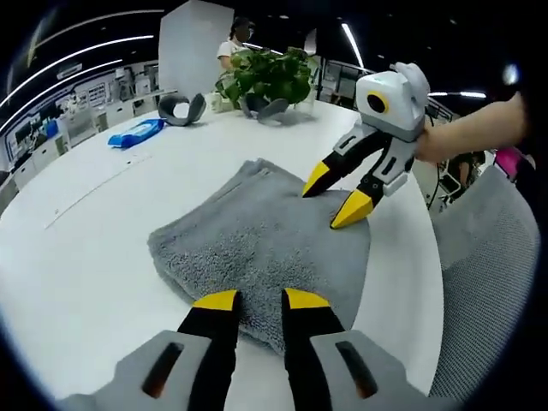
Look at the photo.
Between the potted plant @ (x=265, y=77) and the blue packet @ (x=137, y=133), the one that comes first in depth is the blue packet.
The picture puts the spot at (x=350, y=296) at a depth of 12.4 cm.
The depth of the spot at (x=121, y=265) is 13.4 cm.
The spot at (x=349, y=290) has a depth from the camera of 12.6 cm.
